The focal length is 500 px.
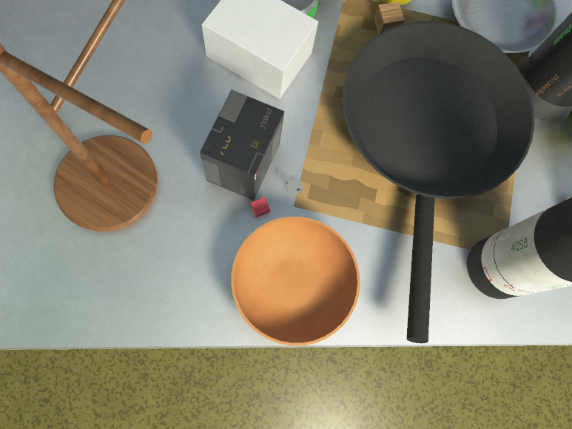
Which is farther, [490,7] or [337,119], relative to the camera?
[490,7]

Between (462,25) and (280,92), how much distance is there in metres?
0.26

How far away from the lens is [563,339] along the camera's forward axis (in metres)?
0.60

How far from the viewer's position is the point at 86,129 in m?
0.63

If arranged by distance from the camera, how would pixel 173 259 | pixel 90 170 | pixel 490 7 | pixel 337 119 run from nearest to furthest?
pixel 90 170 → pixel 173 259 → pixel 337 119 → pixel 490 7

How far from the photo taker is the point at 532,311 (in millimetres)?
607

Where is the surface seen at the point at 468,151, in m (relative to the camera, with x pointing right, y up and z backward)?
(0.235, 0.081, -0.650)

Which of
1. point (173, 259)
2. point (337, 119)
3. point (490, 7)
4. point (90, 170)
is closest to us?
point (90, 170)

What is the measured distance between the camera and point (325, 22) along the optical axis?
692mm

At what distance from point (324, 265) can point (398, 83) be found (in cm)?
26.7

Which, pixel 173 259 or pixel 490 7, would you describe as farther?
pixel 490 7

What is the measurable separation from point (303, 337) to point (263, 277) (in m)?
0.09

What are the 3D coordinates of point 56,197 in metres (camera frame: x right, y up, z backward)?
(-0.269, 0.019, -0.588)

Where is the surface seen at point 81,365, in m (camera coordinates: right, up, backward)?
(-0.507, -0.372, -1.242)

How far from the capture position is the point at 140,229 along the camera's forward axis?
1.964 feet

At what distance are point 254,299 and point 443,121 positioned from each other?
13.25 inches

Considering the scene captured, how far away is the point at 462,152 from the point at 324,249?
8.88 inches

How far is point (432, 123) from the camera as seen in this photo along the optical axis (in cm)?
65.7

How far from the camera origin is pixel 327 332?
545 millimetres

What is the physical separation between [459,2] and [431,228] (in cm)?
34.4

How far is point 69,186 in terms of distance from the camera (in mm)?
592

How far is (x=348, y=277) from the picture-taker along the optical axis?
57.3cm
